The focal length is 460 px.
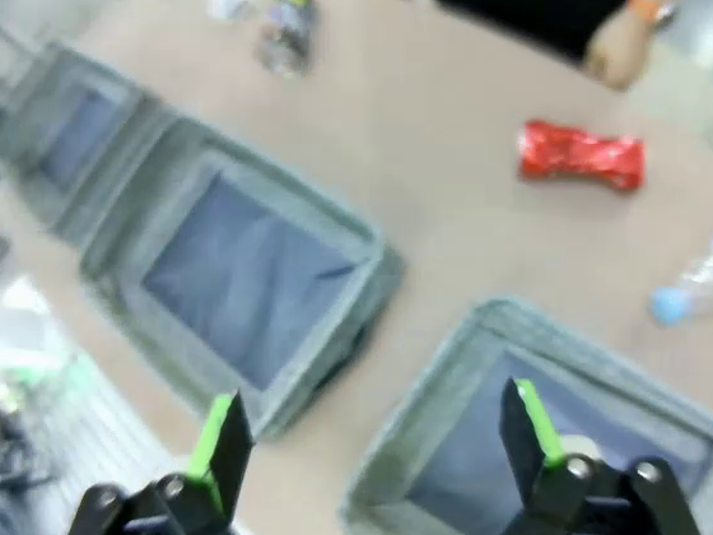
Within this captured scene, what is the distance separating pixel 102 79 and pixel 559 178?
0.669 metres

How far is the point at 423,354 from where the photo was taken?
1.351ft

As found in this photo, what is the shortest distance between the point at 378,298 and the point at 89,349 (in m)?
0.371

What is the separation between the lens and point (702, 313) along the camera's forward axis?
354mm

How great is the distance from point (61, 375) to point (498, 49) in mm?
830

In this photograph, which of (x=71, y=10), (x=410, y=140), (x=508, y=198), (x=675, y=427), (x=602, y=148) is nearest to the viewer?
(x=675, y=427)

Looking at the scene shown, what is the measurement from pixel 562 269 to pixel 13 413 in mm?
887

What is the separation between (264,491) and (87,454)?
42.8cm

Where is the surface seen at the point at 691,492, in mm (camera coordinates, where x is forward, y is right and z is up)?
(284, 283, -187)

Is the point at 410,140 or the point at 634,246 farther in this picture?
the point at 410,140

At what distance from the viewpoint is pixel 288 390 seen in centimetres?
35.2

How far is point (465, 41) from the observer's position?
500 mm

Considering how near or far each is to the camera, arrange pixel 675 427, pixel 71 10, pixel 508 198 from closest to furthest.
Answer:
1. pixel 675 427
2. pixel 508 198
3. pixel 71 10

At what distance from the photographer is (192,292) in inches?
18.91

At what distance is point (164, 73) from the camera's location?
60.4 centimetres

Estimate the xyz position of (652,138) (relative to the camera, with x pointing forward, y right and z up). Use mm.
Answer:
(416, 318, 141)

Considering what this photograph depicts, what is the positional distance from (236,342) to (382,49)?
379 mm

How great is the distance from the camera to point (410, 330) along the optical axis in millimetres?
421

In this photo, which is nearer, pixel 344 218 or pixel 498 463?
pixel 498 463

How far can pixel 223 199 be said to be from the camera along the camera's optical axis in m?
0.502

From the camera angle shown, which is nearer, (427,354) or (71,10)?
(427,354)

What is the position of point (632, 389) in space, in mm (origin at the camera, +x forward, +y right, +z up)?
(300, 208, -91)

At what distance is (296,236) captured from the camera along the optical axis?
0.469 meters
